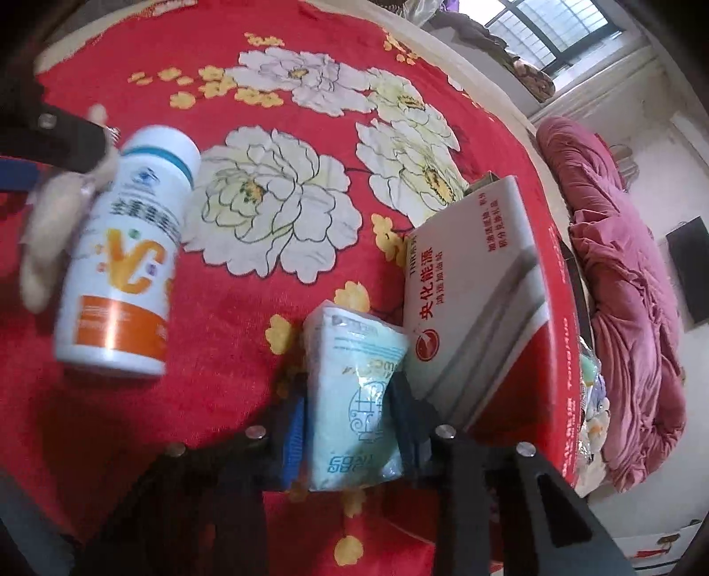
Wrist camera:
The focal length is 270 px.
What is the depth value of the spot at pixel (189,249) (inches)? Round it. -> 4 in
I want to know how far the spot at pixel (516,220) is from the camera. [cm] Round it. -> 10 cm
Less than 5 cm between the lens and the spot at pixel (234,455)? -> No
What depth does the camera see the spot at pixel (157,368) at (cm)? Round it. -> 8 cm
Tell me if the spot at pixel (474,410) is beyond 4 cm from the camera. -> Yes
